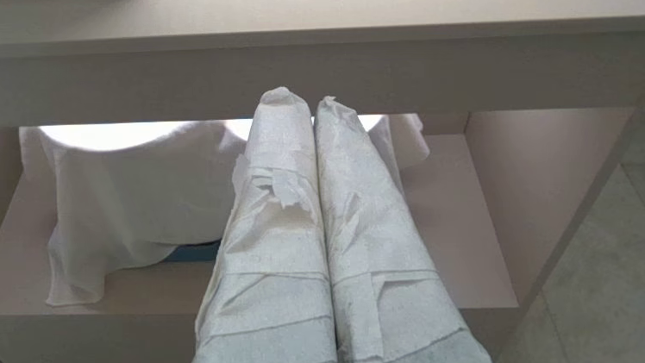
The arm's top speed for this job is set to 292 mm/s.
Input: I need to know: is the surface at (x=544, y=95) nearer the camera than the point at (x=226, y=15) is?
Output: No
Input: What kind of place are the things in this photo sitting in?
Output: They are in an open, pale compartment that looks like part of a shelf or cabinet.
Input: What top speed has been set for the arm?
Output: The arm's top speed is set to 292 mm/s.
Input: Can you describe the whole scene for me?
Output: Two gripper fingers wrapped in torn, whitish tape or paper reach toward an open compartment in a pale piece of furniture. Inside it, a white cloth hangs over something, with bright white areas along the top and a bit of dark blue showing below. A light grey floor is visible on the right.
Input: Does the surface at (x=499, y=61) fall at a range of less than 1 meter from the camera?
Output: Yes
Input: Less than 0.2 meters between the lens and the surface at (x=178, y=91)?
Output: No
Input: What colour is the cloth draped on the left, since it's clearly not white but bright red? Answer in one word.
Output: White
